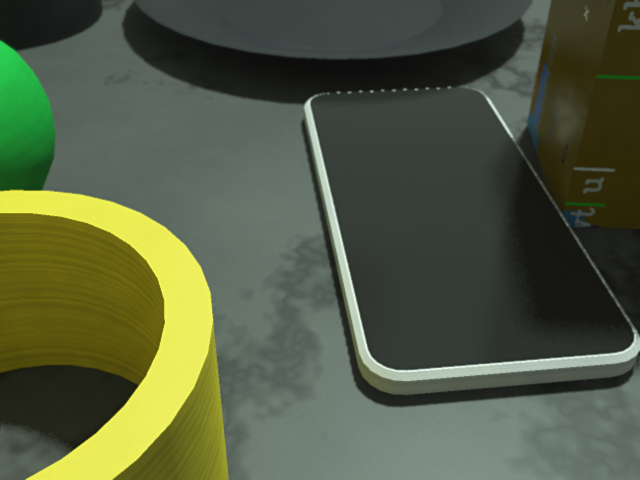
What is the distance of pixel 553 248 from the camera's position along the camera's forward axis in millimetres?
227

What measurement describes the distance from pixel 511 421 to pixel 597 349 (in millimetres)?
30

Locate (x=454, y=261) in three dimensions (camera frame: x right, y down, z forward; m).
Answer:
(0.039, 0.006, 0.221)

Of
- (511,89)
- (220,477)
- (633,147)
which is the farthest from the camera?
(511,89)

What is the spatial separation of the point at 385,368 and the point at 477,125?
0.422ft

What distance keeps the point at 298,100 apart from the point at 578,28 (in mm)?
119

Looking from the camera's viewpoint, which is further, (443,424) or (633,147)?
(633,147)

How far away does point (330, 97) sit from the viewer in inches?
11.88

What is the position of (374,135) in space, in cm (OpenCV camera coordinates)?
(2.0, -3.8, 27.8)

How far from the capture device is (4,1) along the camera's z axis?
13.36 inches

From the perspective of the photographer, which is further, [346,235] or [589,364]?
[346,235]

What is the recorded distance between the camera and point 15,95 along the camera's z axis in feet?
0.696

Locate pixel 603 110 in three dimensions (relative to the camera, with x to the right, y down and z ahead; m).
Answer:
(0.082, -0.037, 0.223)

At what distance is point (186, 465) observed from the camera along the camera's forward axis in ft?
0.443

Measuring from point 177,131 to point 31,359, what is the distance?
12.4cm

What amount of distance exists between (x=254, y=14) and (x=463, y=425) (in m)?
0.258

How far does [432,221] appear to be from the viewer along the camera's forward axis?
23.7 centimetres

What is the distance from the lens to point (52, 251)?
17.6 centimetres

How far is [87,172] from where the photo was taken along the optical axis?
27.2 cm

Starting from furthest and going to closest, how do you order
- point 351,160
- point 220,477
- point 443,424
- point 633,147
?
point 351,160 → point 633,147 → point 443,424 → point 220,477

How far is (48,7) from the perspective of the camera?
0.350 meters

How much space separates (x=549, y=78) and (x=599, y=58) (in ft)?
0.181
